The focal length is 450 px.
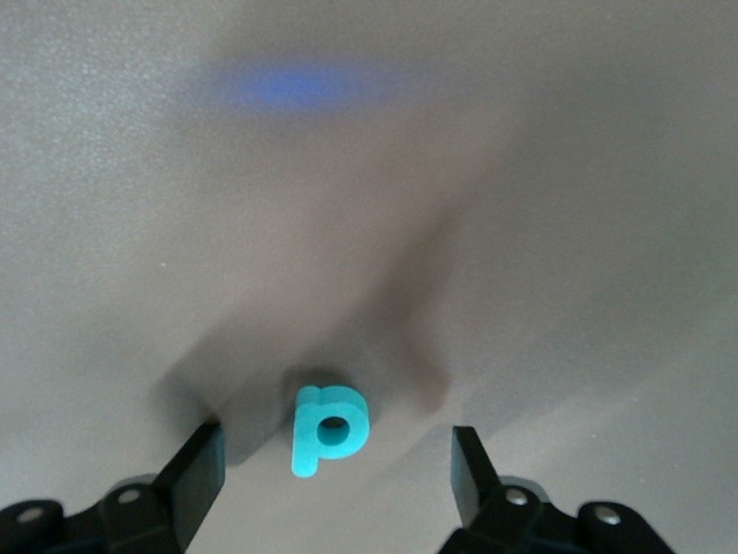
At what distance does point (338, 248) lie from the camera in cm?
12.6

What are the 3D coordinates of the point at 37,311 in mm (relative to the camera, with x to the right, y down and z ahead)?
(-93, 9, 123)

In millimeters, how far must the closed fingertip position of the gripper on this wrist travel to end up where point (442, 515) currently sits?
53

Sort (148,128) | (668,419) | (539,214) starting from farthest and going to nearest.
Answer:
(668,419), (539,214), (148,128)

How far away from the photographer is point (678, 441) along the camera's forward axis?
0.574 feet

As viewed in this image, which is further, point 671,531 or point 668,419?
point 671,531

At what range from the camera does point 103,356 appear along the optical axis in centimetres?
13.1

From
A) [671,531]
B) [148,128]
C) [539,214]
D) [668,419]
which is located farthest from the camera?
[671,531]

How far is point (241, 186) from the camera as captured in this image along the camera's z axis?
0.116 meters

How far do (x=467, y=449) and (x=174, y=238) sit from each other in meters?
0.103

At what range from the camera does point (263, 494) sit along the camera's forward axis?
0.160m

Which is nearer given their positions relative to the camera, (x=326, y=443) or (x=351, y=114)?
(x=351, y=114)

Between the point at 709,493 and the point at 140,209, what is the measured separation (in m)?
0.245

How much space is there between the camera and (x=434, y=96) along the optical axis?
0.113m

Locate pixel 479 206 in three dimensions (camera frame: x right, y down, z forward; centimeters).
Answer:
(3.0, -2.1, 12.6)

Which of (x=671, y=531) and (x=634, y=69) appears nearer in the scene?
(x=634, y=69)

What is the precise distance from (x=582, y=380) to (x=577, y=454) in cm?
3.5

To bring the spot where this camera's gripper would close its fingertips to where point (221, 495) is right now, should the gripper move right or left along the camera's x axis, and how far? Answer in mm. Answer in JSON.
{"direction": "left", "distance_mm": 43}

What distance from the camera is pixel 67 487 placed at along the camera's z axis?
0.486 ft

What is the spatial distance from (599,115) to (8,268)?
0.163 meters

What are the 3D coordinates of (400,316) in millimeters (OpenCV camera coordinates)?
(9, 12, 138)

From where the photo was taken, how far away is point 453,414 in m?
0.156

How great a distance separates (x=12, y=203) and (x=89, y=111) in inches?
1.26

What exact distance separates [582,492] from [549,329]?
0.273ft

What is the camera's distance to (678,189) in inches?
5.17

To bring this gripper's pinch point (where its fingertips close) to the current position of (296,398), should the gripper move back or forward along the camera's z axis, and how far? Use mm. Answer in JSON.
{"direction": "back", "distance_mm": 20}

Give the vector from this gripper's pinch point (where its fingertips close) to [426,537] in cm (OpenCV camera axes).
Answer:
(3.3, 4.5, 1.6)
